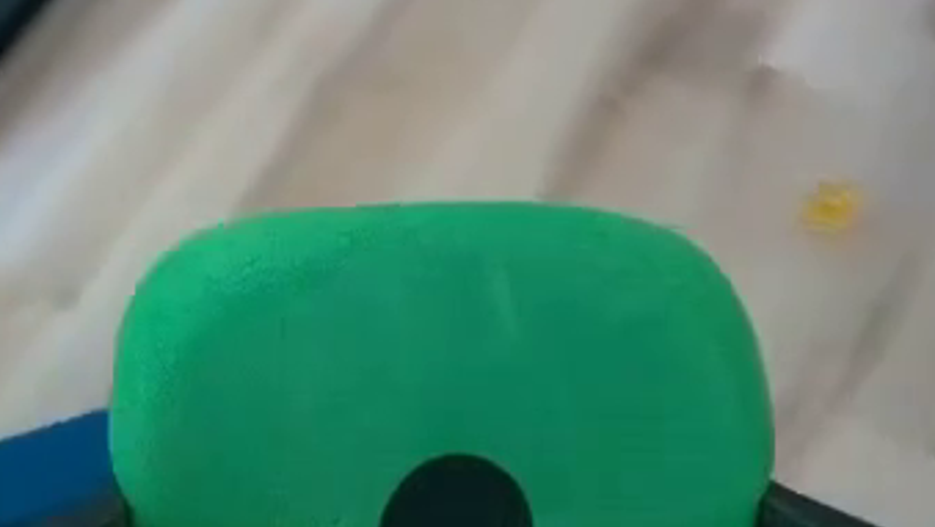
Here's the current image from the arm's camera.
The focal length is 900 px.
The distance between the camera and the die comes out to 0.097 meters.
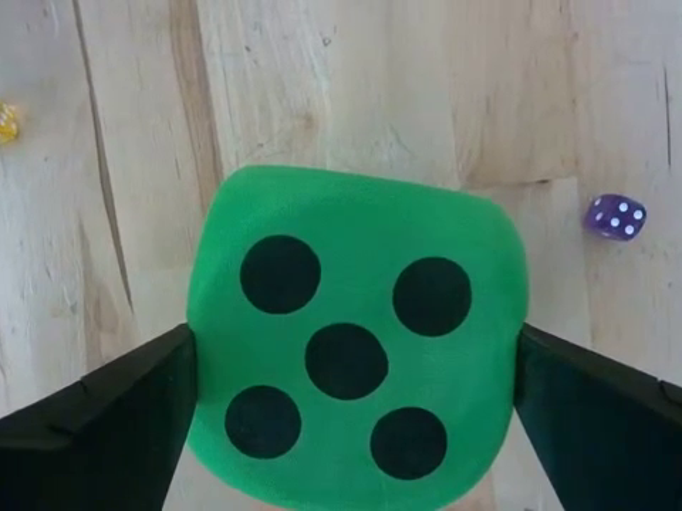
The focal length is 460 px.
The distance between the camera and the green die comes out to 0.096 meters.
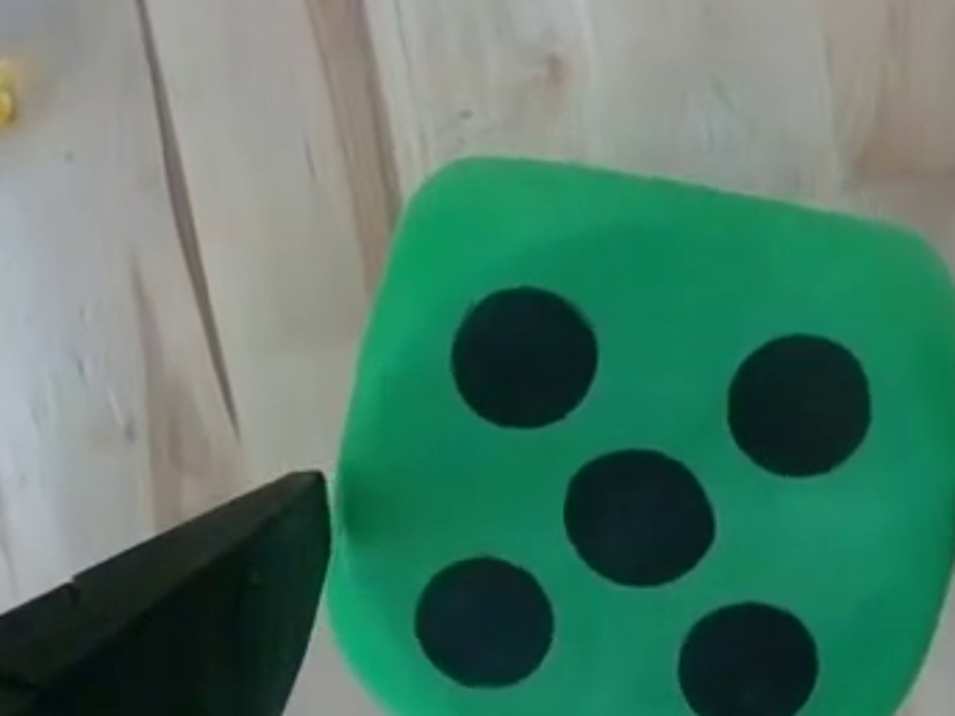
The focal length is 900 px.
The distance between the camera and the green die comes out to 0.109 meters.
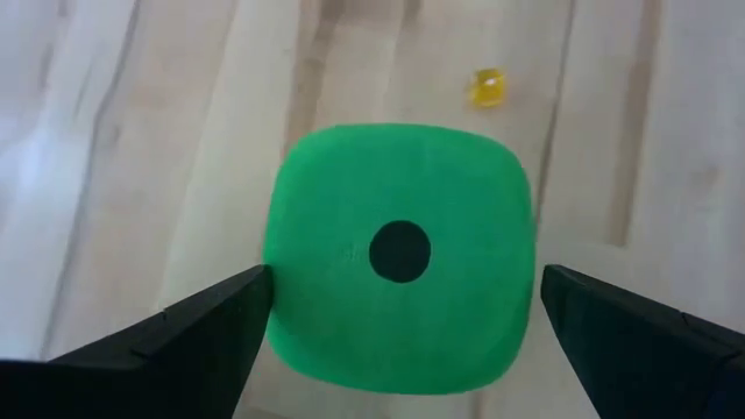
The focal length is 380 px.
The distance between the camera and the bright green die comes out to 0.104 meters.
